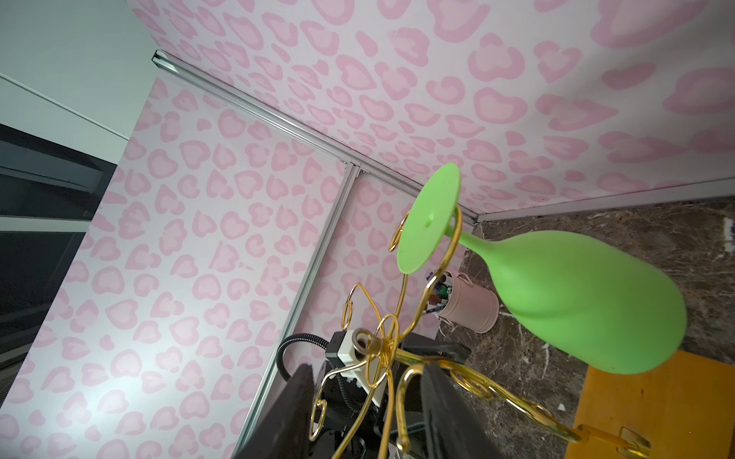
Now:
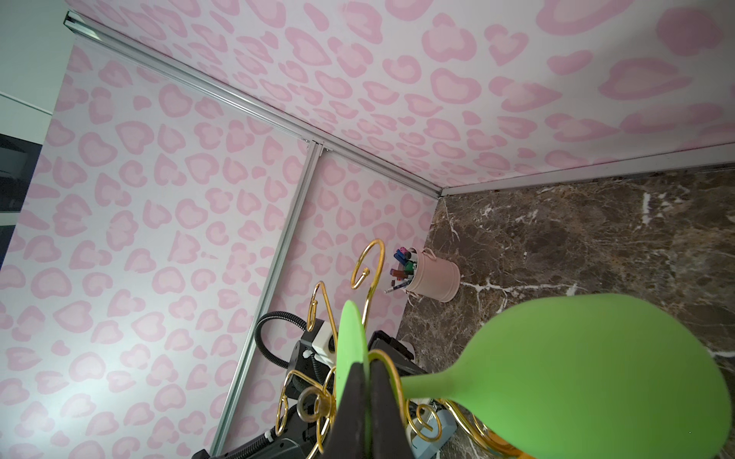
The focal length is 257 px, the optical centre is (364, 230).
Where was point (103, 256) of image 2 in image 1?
[154, 259]
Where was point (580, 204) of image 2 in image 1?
[642, 230]
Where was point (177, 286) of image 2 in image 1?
[214, 293]
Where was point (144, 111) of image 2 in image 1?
[204, 132]
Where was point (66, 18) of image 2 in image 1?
[154, 56]
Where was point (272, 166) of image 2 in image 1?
[311, 185]
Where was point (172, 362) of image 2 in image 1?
[201, 369]
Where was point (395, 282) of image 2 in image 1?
[428, 306]
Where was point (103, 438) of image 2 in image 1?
[130, 438]
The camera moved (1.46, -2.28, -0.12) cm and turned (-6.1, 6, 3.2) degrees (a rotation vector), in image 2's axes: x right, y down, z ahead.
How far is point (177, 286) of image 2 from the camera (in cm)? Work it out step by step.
Match in image 1: (214, 293)
Lens distortion: small
With the camera's turn undone = (214, 293) rotated by (6.1, -6, -3.2) degrees = (183, 277)
Shift in y = 277 - 286 = -9 px, too small to triangulate
Estimated depth ≈ 65.9 cm
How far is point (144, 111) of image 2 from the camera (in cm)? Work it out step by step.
Match in image 1: (204, 132)
Lens distortion: small, but non-square pixels can throw off triangulation
Estimated depth ≈ 60.9 cm
